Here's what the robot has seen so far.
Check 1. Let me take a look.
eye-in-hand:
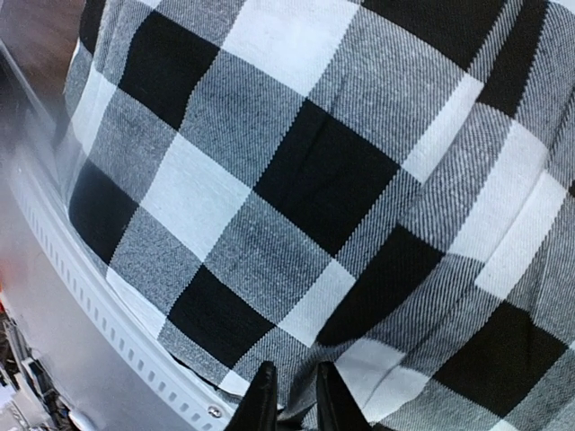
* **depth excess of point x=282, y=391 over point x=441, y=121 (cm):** 4.4
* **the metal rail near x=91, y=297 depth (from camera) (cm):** 19.7
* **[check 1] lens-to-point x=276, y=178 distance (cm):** 10.7
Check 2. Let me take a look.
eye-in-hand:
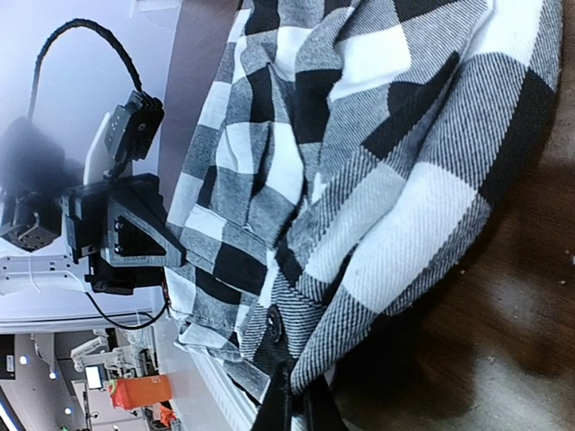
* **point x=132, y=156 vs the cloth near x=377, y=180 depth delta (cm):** 12.6
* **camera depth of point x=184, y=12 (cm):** 50.0
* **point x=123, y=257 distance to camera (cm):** 22.4
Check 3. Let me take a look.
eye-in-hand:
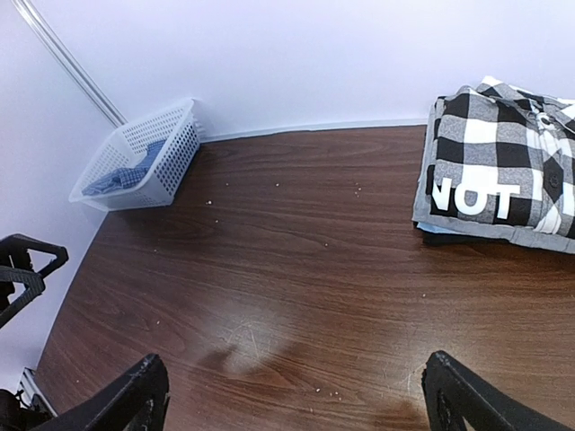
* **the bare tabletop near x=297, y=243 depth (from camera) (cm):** 43.0
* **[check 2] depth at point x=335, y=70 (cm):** 13.0
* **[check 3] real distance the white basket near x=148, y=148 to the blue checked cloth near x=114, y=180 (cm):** 29.6
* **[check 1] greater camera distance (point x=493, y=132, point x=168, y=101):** point x=168, y=101
